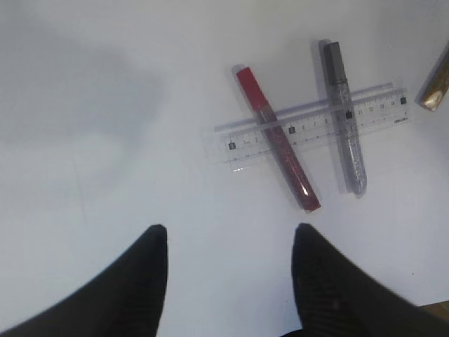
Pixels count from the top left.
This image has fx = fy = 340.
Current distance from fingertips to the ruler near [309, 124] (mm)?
186mm
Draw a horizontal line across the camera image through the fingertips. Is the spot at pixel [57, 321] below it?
yes
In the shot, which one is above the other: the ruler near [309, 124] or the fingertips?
the ruler near [309, 124]
